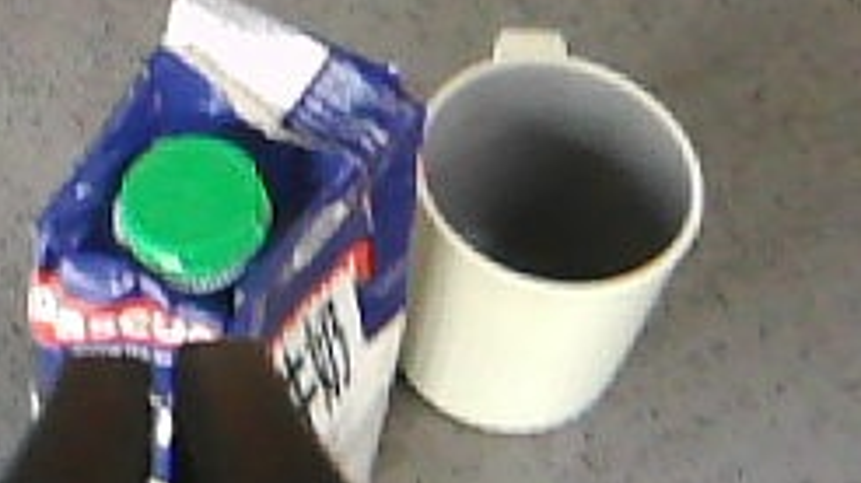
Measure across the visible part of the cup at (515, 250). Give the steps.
Physical span: about 11.7 cm
Edge pixels: (428, 398), (621, 73)
Apparent span = sqrt((621 - 428)^2 + (398 - 73)^2) = 378 px
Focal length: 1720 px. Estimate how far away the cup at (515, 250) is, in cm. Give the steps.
Depth = focal length * physical span / apparent span = 1720 * 11.7 / 378 = 53.2 cm
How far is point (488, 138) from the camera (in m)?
0.531
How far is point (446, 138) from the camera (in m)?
0.516
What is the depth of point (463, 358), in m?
0.511
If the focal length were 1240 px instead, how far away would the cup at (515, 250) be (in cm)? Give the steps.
Depth = focal length * physical span / apparent span = 1240 * 11.7 / 378 = 38.4 cm
